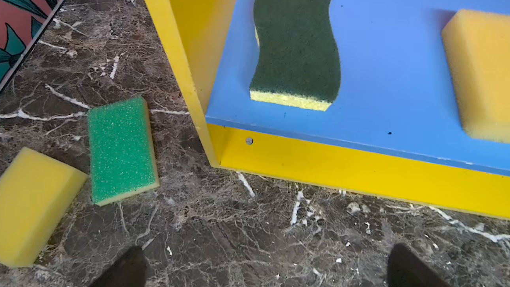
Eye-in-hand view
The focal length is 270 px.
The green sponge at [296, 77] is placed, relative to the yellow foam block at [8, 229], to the right in this shot.
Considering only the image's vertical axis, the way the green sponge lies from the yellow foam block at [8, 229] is up.
